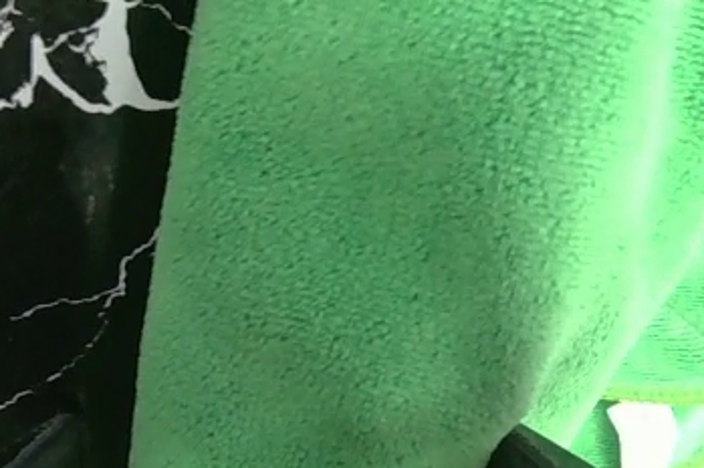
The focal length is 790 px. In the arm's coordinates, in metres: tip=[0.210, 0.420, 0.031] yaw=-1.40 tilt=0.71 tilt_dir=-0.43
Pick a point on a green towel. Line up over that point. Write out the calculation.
Green towel: pixel (533, 101)
Where the gripper would land: (279, 436)
Error right in the image ~ 0.020 m
Error up in the image ~ 0.062 m
Image right, in the arm's axes = (cos(yaw), sin(yaw)) = (cos(-1.40), sin(-1.40)) = (0.170, -0.985)
Image up, in the arm's axes = (-sin(yaw), cos(yaw)) = (0.985, 0.170)
Move = error right * image right + error up * image up = 0.020 * (0.170, -0.985) + 0.062 * (0.985, 0.170) = (0.064, -0.009) m
Target = tip + move = (0.210, 0.420) + (0.064, -0.009) = (0.274, 0.411) m
Distance to move = sqrt(0.064**2 + (-0.009)**2) = 0.065 m
Lined up already (within 0.02 m)? 0.065 >= 0.02, so no
